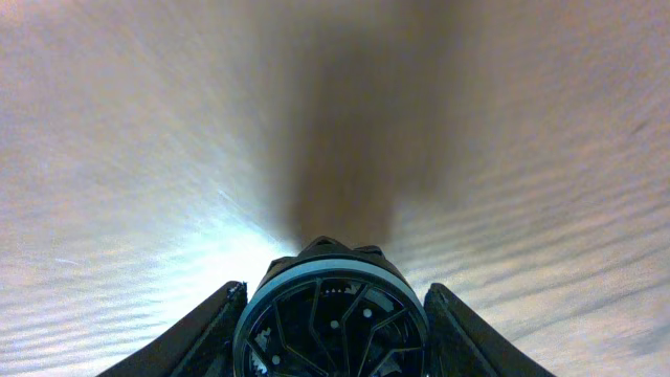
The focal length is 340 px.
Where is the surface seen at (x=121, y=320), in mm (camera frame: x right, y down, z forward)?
(-90, 57, 144)

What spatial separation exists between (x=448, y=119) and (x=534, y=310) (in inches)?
3.42

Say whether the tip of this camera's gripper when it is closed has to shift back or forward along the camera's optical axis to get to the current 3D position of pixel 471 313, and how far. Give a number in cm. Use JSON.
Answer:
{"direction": "back", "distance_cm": 2.2}

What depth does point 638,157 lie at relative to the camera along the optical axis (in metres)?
0.132

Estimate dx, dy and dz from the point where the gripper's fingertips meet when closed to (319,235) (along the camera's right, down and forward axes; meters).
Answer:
(-0.005, -0.015, 0.043)

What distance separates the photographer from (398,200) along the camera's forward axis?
0.445 feet

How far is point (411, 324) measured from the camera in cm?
8.2

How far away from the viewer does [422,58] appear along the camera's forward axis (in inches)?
5.08

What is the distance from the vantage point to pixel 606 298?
0.455 feet

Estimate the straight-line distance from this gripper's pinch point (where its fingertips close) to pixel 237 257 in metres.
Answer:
0.059

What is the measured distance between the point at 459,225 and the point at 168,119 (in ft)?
0.404

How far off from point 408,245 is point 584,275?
7.3cm

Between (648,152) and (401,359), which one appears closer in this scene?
(401,359)

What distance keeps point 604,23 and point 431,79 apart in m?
0.067

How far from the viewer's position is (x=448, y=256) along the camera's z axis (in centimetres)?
13.8

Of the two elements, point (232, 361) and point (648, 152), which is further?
point (648, 152)

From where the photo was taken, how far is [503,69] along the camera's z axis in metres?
0.129

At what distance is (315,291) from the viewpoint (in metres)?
0.081

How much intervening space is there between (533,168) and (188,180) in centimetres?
13.7

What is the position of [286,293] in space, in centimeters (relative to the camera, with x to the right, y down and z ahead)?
(-1.1, 2.5, 8.1)

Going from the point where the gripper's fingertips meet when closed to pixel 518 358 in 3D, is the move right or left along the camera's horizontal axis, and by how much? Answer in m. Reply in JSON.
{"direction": "right", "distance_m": 0.032}

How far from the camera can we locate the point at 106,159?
13.6 cm

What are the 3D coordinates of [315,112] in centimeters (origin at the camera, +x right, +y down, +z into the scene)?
(-0.6, -2.9, 13.2)

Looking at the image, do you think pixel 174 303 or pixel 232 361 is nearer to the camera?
pixel 232 361

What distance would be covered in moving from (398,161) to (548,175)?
6.0cm
